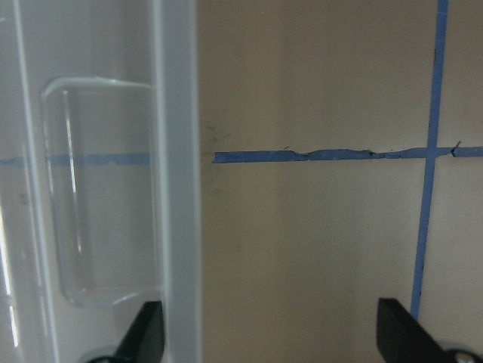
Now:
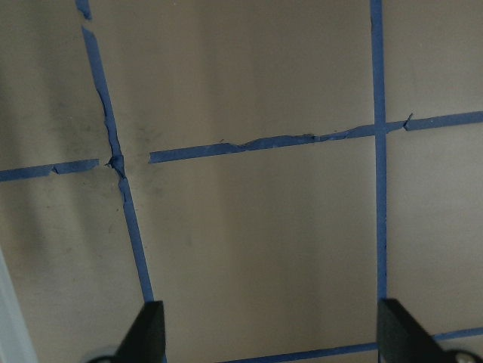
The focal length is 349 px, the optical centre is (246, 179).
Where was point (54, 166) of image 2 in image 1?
[116, 156]
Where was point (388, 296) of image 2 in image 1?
[419, 315]
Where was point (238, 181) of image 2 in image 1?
[295, 189]
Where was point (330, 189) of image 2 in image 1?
[380, 205]
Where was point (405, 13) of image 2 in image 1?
[464, 51]
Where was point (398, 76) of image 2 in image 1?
[451, 106]
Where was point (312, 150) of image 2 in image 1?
[368, 166]
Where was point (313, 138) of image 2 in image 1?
[371, 155]
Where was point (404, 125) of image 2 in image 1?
[452, 152]
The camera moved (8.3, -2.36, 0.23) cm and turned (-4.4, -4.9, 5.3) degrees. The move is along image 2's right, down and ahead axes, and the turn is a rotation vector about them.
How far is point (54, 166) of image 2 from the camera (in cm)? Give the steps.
Match in image 1: (116, 156)
Lens distortion: small
Corrected for the turn = (116, 156) rotated by (4.4, 4.9, -5.3) degrees = (146, 140)
Parallax in x = 146 - 54 = 92 px
Pixels from centre = 146 - 246 = -100 px
Depth = (focal length · move right - pixels from centre · move ahead) / parallax = (349 · 8.3 - (-100) · 0.23) / 92 = (2896.7 - (-23)) / 92 = 2919.7 / 92 = 31.7 cm
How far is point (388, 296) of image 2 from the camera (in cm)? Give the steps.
Match in image 1: (419, 315)
Lens distortion: small
Corrected for the turn = (419, 315) rotated by (4.4, 4.9, -5.3) degrees = (464, 273)
Parallax in x = 464 - 388 = 76 px
Pixels from centre = 464 - 246 = 218 px
Depth = (focal length · move right - pixels from centre · move ahead) / parallax = (349 · 8.3 - 218 · 0.23) / 76 = (2896.7 - 50.14) / 76 = 2846.56 / 76 = 37.5 cm
